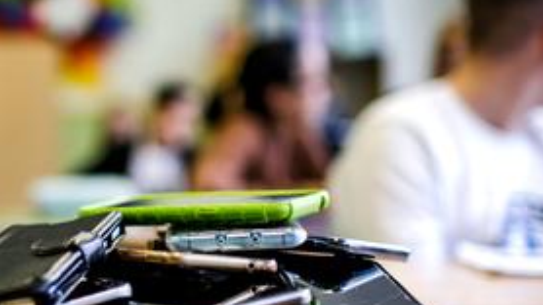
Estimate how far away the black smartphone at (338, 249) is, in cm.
72.6
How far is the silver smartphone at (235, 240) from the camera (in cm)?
69.9
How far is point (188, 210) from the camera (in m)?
0.733
